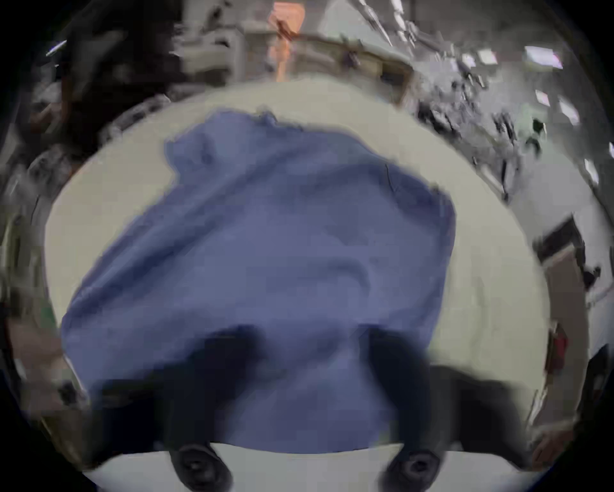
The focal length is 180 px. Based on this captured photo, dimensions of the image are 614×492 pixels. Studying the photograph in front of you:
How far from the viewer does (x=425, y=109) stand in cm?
213.3

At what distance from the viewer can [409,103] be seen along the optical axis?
8.452ft
